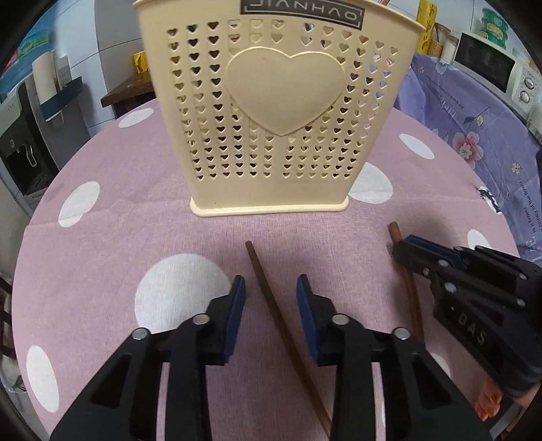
The point at (192, 274) closer than the point at (301, 402)? Write 1 for yes and 0 for no.

0

Can you estimate how far the point at (291, 254) is from the point at (301, 402)? Tell me briefly.

Just about 3.9 inches.

How far away from the viewer does the point at (124, 299) sit? Tell me briefly.

Close to 4.5 inches.

I want to know how far the point at (192, 274) is from the point at (124, 299). Tell me briefly.

~2.2 inches

Compute the depth difference, the point at (277, 281) minus the point at (180, 130). Tell me briefly.

The gap is 1.4 inches.

Depth to the point at (291, 254), please. Tell me briefly.

Approximately 5.7 inches.

Compute the depth of the point at (231, 308) in camera coordinates. Tell me briefly.

About 3.5 inches.

